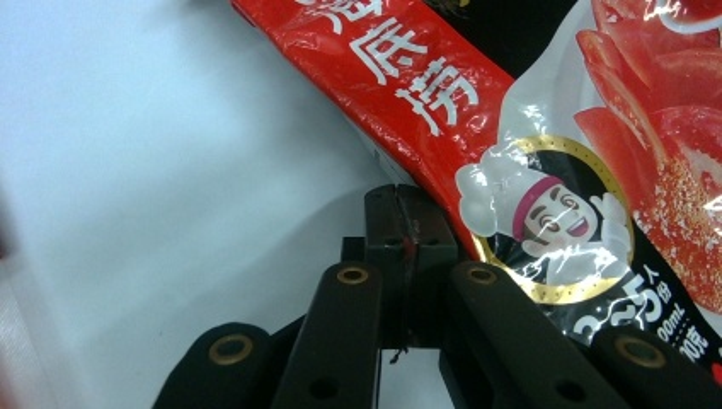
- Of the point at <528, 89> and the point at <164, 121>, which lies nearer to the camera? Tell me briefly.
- Going with the point at <528, 89>.
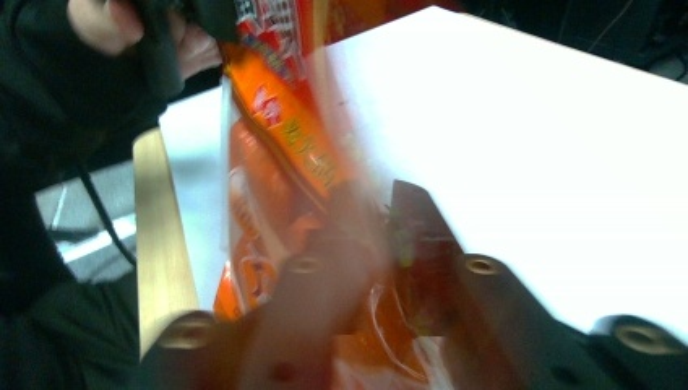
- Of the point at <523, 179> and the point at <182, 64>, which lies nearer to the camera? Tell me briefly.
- Going with the point at <182, 64>.
